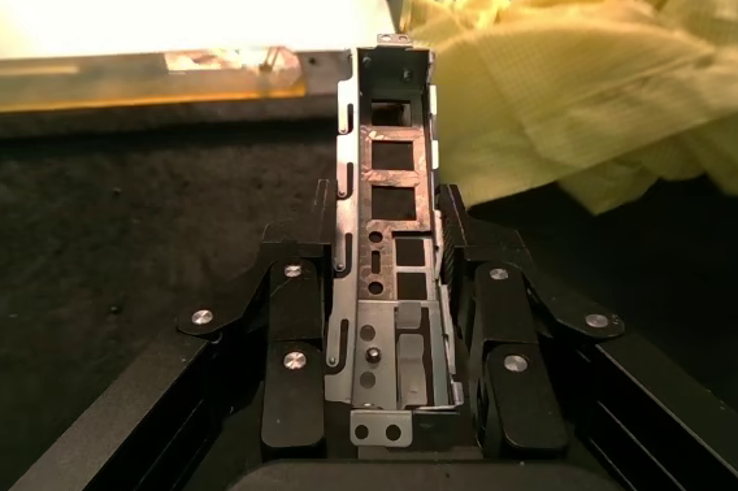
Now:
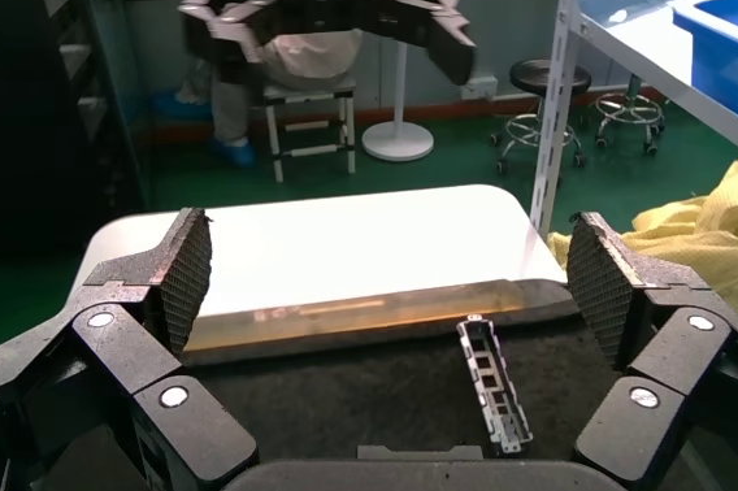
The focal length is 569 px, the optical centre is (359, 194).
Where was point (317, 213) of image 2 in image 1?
out of view
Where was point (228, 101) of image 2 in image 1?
out of view
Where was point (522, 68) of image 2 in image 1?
out of view
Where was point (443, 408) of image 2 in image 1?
[105, 250]
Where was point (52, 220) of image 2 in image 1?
out of view
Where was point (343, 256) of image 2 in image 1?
out of view
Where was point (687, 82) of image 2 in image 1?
out of view
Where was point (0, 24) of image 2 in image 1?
out of view
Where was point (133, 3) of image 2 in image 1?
out of view
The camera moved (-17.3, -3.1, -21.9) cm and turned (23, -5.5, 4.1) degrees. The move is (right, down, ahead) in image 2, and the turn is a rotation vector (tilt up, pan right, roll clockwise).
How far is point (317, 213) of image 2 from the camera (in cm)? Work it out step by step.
Match in image 1: out of view, so can't triangulate
Estimated depth ≈ 77.4 cm
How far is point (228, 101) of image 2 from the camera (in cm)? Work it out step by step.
Match in image 1: out of view, so can't triangulate
Estimated depth ≈ 234.7 cm
